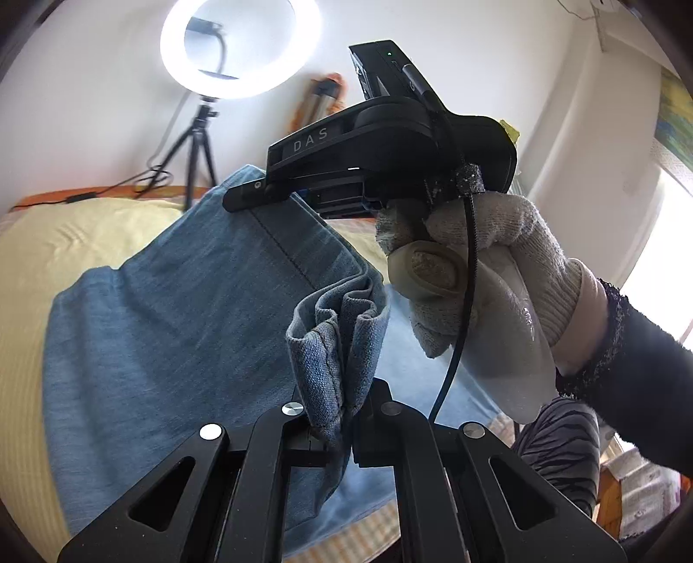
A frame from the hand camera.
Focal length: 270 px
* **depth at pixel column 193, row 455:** 5cm
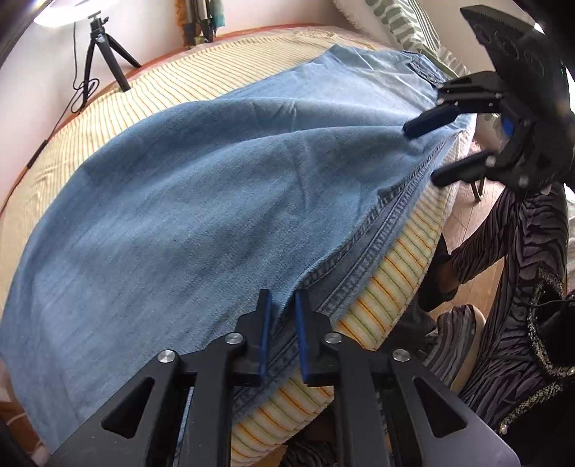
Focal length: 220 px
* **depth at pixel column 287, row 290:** 12cm
